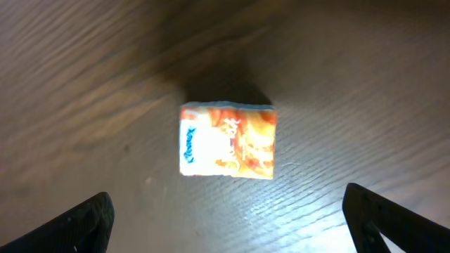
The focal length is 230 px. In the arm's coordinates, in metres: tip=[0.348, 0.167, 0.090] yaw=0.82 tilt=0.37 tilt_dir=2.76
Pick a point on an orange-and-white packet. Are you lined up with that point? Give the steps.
Orange-and-white packet: at (227, 128)
Spot straight below the gripper: (237, 165)
Error right in the image ≈ -0.008 m
Error up in the image ≈ 0.027 m
Image right, in the arm's axes = (cos(yaw), sin(yaw)) = (cos(0.82), sin(0.82)) = (0.682, 0.731)
Image up, in the arm's axes = (-sin(yaw), cos(yaw)) = (-0.731, 0.682)
Move = error right * image right + error up * image up = -0.008 * (0.682, 0.731) + 0.027 * (-0.731, 0.682) = (-0.025, 0.013) m
Target = tip + move = (0.348, 0.167) + (-0.025, 0.013) = (0.323, 0.180) m
Distance to move = sqrt((-0.025)^2 + 0.013^2) = 0.028 m
Lined up (within 0.02 m)? 0.028 >= 0.02, so no
